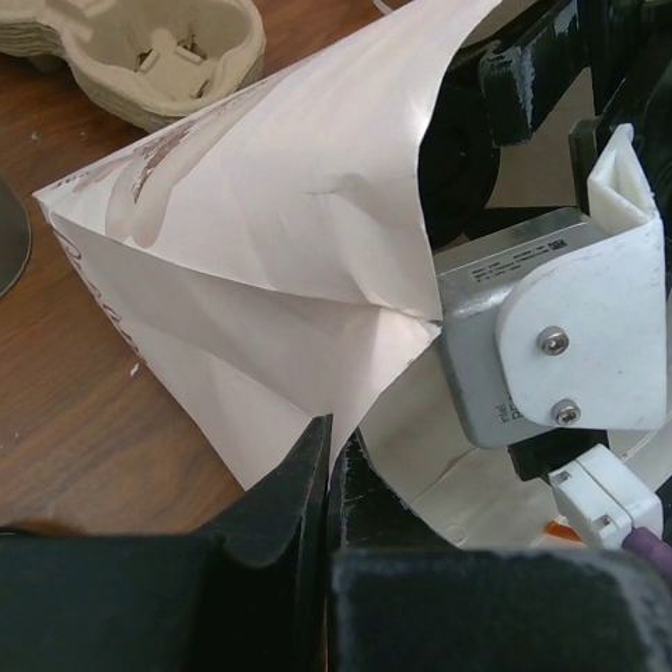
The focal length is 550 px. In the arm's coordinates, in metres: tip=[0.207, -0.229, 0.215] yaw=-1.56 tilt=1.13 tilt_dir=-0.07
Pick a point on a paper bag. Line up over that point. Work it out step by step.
Paper bag: at (249, 244)
Going straight down, the gripper lands at: (293, 468)
Error right in the picture ≈ -0.025 m
Error up in the picture ≈ 0.040 m
Picture right, in the arm's axes = (cos(yaw), sin(yaw)) = (cos(-1.56), sin(-1.56)) = (0.011, -1.000)
Picture up, in the arm's axes = (-sin(yaw), cos(yaw)) = (1.000, 0.011)
Move = error right × picture right + error up × picture up = -0.025 × (0.011, -1.000) + 0.040 × (1.000, 0.011) = (0.040, 0.025) m
New position = tip + move = (0.207, -0.229) + (0.040, 0.025) = (0.247, -0.204) m
Length of the move = √(0.040² + 0.025²) = 0.047 m
Already lined up (within 0.02 m)? 0.047 ≥ 0.02, so no
